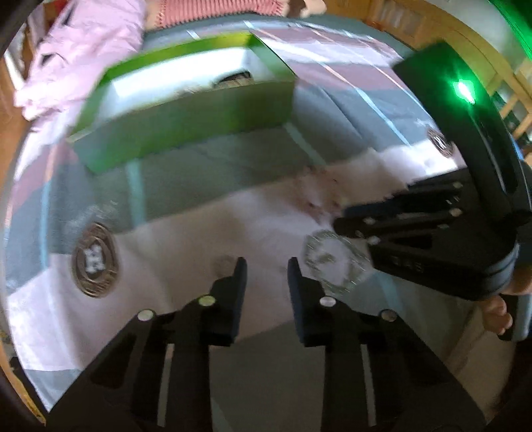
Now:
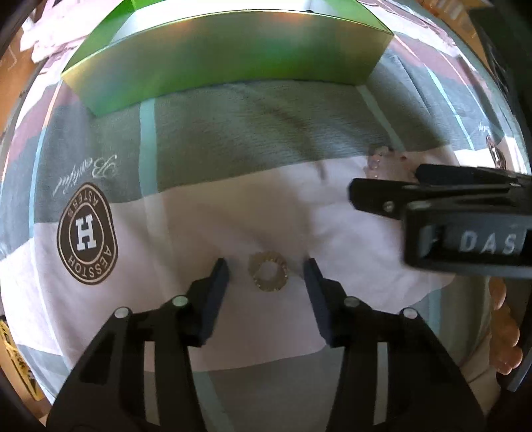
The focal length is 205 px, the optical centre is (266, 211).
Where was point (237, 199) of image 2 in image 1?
[202, 221]
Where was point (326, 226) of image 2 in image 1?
[265, 232]
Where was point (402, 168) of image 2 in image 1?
[325, 180]
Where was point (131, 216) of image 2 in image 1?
[129, 242]
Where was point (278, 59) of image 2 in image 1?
[219, 121]
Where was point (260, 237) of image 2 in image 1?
[220, 243]
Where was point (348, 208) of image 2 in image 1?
[282, 215]
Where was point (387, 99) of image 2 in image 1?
[311, 129]
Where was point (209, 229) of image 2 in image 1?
[185, 243]
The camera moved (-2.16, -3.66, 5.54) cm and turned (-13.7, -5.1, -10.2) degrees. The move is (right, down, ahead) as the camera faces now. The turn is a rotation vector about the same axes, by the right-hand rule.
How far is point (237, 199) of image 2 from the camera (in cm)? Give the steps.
Match in image 1: (202, 221)
Lens distortion: small
With the camera's turn undone = (202, 221) rotated by (13.7, 5.1, 10.2) degrees = (224, 162)
Disparity in y = 162 - 199 = -37 px
Pixels from centre = 162 - 211 = -49 px
Depth = (focal length * move down - pixels from centre * move ahead) / disparity = (205 * (-3.66) - (-49) * 5.54) / (-37) = (-750.3 - (-271.46)) / (-37) = -478.84 / (-37) = 12.9 cm
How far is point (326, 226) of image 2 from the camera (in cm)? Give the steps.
Match in image 1: (265, 232)
Lens distortion: small
With the camera's turn undone = (265, 232) rotated by (13.7, 5.1, 10.2) degrees = (284, 184)
Disparity in x = 284 - 326 = -42 px
Pixels from centre = 284 - 266 = 18 px
Depth = (focal length * move right - pixels from centre * move ahead) / disparity = (205 * (-2.16) - 18 * 5.54) / (-42) = (-442.8 - 99.72) / (-42) = -542.52 / (-42) = 12.9 cm
